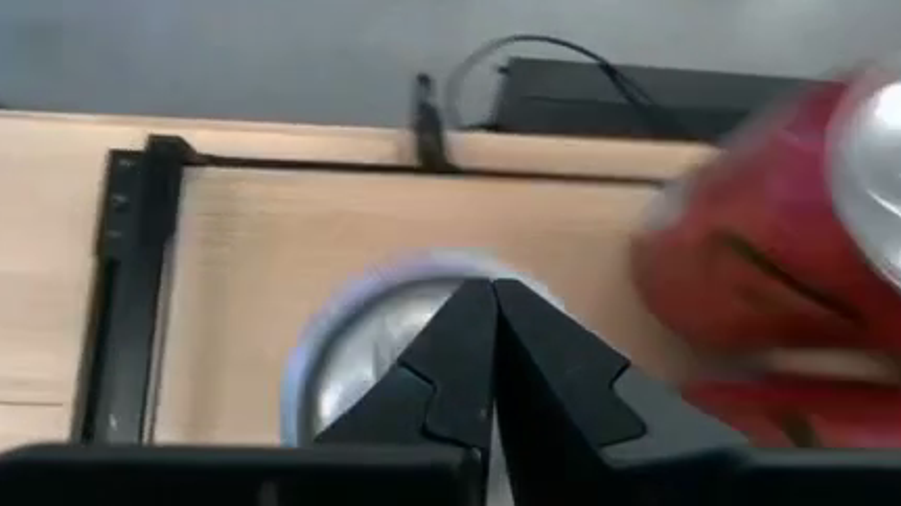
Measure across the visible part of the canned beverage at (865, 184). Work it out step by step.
Actual span ≈ 5.6 cm
Opposite edges: (865, 67), (865, 346)
Apparent span = 346 - 67 = 279 px
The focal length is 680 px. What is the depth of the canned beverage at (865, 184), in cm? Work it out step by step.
Depth = focal length × actual span / apparent span = 680 × 5.6 / 279 = 13.6 cm
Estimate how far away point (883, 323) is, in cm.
13.1
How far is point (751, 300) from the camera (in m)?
0.164
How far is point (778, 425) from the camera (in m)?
0.161
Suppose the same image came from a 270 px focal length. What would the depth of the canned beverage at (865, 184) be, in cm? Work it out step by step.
Depth = focal length × actual span / apparent span = 270 × 5.6 / 279 = 5.4 cm
